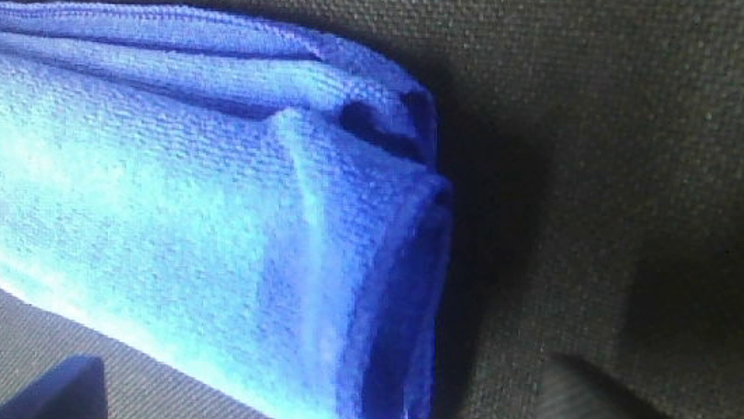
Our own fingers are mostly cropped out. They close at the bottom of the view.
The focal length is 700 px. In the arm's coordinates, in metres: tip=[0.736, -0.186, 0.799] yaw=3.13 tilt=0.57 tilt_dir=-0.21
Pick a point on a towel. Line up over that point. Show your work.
Towel: pixel (210, 187)
Where the gripper would land: (335, 396)
Gap right in the picture ≈ -0.033 m
Gap up in the picture ≈ 0.033 m
Picture right, in the arm's axes = (cos(yaw), sin(yaw)) = (cos(3.13), sin(3.13)) = (-1.000, 0.012)
Picture up, in the arm's axes = (-sin(yaw), cos(yaw)) = (-0.012, -1.000)
Move = gap right × picture right + gap up × picture up = -0.033 × (-1.000, 0.012) + 0.033 × (-0.012, -1.000) = (0.033, -0.033) m
Target = tip + move = (0.736, -0.186) + (0.033, -0.033) = (0.769, -0.219) m
Length of the move = √(0.033² + (-0.033)²) = 0.047 m
Lined up already (within 0.02 m)? 0.047 ≥ 0.02, so no
